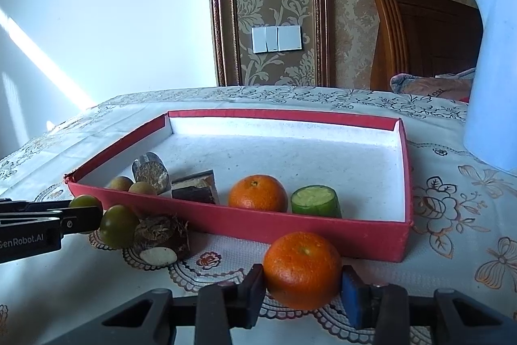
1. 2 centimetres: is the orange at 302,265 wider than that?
yes
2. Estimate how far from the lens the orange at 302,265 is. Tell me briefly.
Estimated at 12.8 centimetres.
